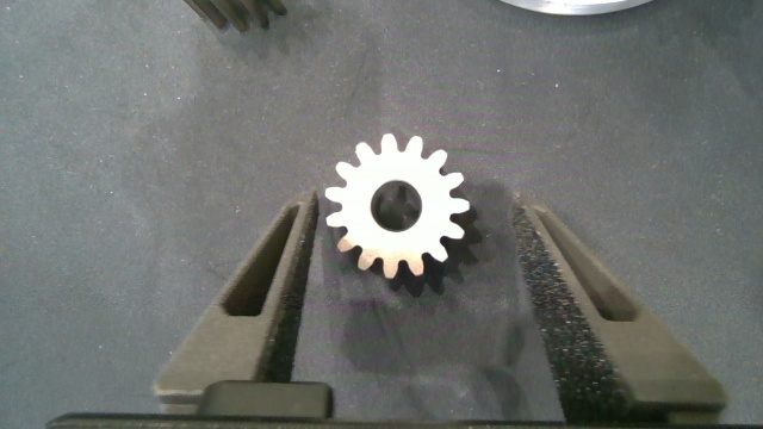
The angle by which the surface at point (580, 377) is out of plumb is 5°.
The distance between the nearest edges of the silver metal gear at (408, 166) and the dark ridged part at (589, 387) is 16 millimeters.
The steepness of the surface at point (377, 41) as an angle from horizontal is 0°.
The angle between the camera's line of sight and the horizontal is 88°.
